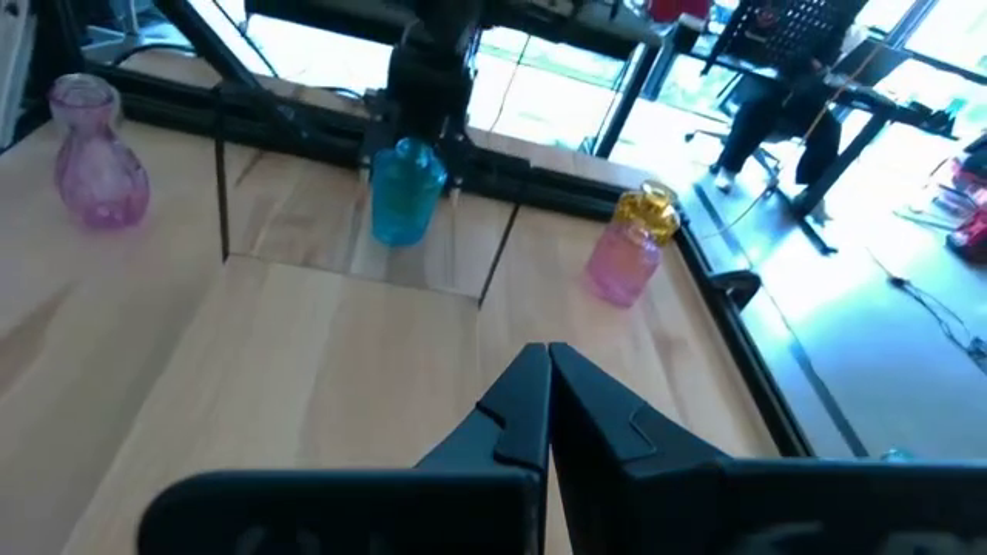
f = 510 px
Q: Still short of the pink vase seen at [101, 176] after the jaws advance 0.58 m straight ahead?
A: No.
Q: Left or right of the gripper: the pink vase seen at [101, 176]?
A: I'd say left.
